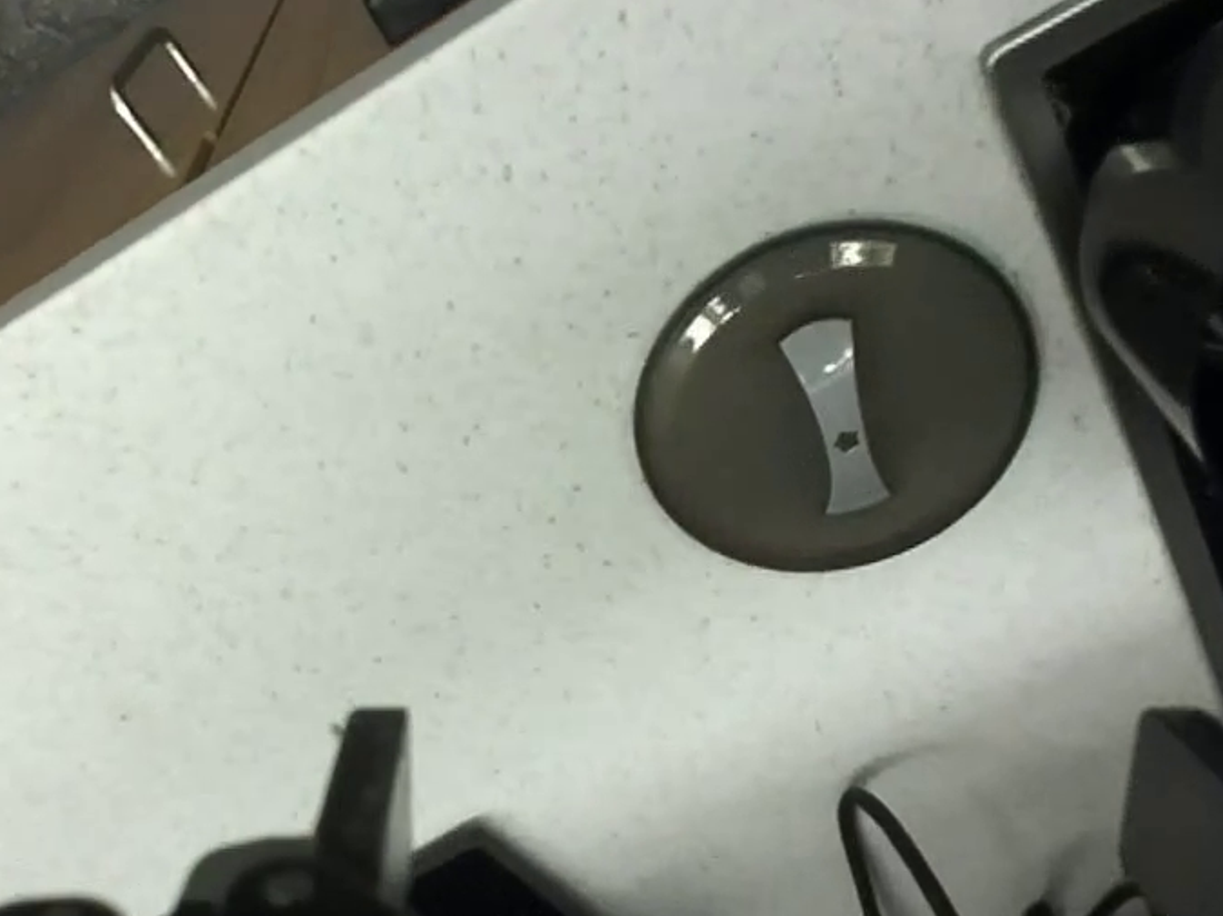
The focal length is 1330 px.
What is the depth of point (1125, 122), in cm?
32.6
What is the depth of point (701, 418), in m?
0.377
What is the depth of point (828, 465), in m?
0.383
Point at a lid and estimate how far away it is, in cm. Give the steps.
Location: (917, 409)
Opposite edges: (634, 429), (1037, 362)
Span in the image = √((1037 − 634)² + (429 − 362)²) = 409 px
Physical span ≈ 11.2 cm
Distance from the camera = focal length × physical span / span in the image = 1330 × 11.2 / 409 = 36.4 cm
